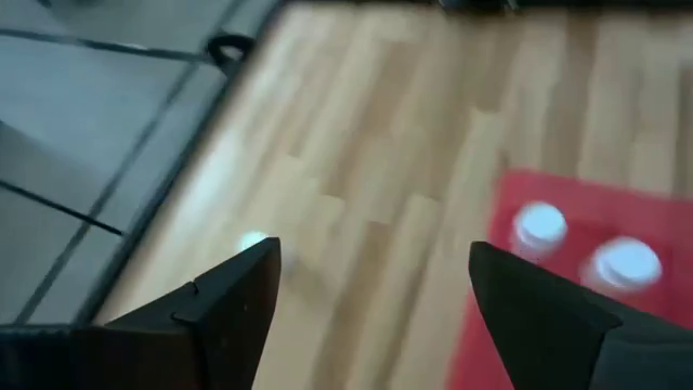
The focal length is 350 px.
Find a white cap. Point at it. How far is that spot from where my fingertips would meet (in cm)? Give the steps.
Where the fingertips would meet: at (381, 259), depth ≈ 11.0 cm
White cap: at (626, 260), depth ≈ 29.3 cm
Ahead = object depth - fingertip depth = 29.3 - 11.0 = 18.3 cm
Right of the fingertips ≈ 22.4 cm
Down from the fingertips ≈ 3.4 cm
Straight-line distance = √(ahead² + right² + down²) = √(18.3² + 22.4² + 3.4²) = 29.1 cm
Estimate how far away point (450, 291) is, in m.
0.385
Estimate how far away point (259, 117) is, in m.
0.570
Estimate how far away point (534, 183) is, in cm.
41.7
